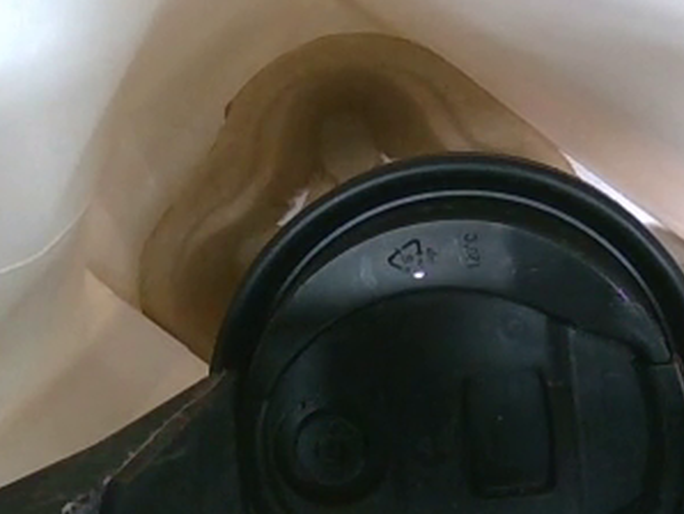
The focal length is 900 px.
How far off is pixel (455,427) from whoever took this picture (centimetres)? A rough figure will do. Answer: around 14 centimetres
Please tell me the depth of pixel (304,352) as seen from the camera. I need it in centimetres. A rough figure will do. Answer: around 14 centimetres
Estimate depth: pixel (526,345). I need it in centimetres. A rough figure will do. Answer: around 13 centimetres
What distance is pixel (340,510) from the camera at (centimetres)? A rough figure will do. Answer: around 14 centimetres
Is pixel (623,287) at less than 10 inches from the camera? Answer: yes
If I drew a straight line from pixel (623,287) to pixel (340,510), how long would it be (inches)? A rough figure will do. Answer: around 2 inches
